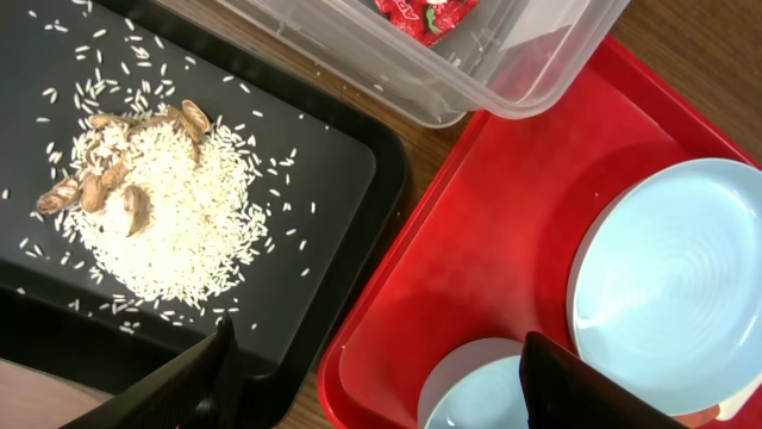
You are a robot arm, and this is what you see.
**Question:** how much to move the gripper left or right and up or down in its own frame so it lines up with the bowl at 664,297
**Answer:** Right: 21.0 cm, then down: 10.6 cm.

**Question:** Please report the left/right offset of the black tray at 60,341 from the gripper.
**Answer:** Left: 17.4 cm.

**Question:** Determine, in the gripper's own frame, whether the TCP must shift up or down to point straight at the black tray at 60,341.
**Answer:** Down.

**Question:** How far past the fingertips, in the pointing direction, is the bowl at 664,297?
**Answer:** 15.8 cm.

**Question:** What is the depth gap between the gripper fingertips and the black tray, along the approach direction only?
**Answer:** 8.5 cm.

